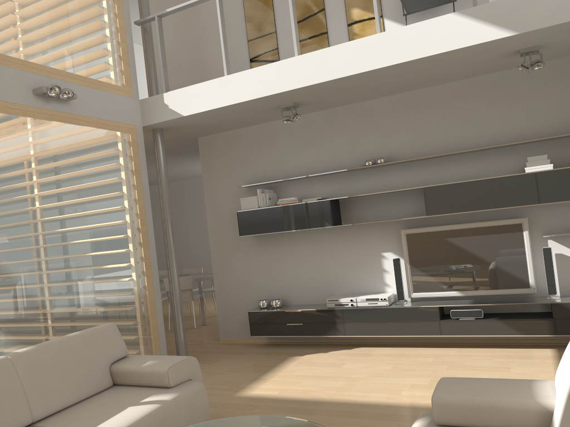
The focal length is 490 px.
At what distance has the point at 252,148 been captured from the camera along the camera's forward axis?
613 centimetres

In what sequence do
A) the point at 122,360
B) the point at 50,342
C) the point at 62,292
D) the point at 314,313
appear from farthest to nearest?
the point at 314,313
the point at 62,292
the point at 122,360
the point at 50,342

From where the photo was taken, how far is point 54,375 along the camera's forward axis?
10.4 feet

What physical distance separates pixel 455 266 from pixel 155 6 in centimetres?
515

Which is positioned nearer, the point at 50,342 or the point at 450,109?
the point at 50,342

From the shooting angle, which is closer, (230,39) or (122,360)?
(122,360)

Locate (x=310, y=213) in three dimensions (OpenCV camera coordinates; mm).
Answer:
(282, -3, 5497)

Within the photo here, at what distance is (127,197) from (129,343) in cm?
150

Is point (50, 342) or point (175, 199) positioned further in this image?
point (175, 199)

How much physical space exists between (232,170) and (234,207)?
467 mm

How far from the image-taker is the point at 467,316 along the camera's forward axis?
482 cm

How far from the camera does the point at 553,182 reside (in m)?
4.45

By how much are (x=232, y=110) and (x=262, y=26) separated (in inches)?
57.5

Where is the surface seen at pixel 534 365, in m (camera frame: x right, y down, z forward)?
(2.13, 1.30, 4.23)

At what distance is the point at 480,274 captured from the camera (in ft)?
16.2

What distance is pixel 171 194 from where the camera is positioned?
11460 millimetres

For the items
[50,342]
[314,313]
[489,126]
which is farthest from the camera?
[314,313]

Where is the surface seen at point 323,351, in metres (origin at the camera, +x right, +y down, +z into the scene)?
(0.42, 1.52, 5.43)

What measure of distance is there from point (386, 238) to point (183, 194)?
685 cm

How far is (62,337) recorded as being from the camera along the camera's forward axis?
339 cm

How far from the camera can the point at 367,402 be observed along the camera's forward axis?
12.5ft

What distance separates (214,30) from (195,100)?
1.66 metres

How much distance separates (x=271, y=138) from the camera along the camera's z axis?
19.7ft
